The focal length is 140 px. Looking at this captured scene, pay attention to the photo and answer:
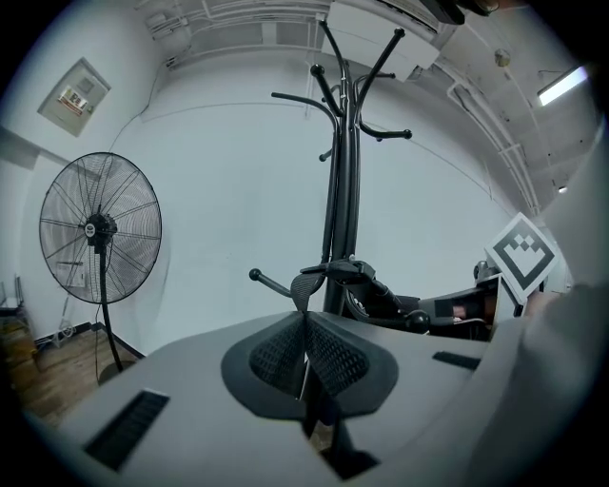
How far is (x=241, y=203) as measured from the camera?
2.524ft

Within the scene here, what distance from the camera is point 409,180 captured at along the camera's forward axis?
0.916m

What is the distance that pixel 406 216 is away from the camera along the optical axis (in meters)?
0.890

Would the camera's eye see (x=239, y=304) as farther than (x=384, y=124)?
No

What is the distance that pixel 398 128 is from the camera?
94.0 cm

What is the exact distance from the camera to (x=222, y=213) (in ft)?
2.477

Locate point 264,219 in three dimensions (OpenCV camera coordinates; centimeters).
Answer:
(-22.3, -12.9, 77.5)

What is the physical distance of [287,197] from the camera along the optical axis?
0.798m

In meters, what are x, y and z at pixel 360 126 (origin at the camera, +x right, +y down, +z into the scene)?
(0.117, -0.244, 0.241)

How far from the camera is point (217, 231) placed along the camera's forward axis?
747 mm

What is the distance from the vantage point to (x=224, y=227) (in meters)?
0.752

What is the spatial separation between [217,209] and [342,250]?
2.648 ft

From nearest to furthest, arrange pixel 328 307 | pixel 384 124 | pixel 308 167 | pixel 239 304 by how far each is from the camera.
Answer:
pixel 328 307
pixel 239 304
pixel 308 167
pixel 384 124

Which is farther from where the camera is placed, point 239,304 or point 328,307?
point 239,304

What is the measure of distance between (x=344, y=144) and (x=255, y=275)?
27.9 cm

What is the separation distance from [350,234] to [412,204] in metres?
1.040

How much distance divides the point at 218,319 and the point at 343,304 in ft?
2.773

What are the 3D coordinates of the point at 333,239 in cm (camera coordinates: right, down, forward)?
(4.5, -0.5, 21.7)

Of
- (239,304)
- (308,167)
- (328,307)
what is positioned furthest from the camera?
(308,167)

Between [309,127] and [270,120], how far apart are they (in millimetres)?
284

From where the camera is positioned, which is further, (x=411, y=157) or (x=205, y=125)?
(x=411, y=157)

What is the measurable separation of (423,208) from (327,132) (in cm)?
92.2

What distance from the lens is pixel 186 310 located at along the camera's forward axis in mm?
693
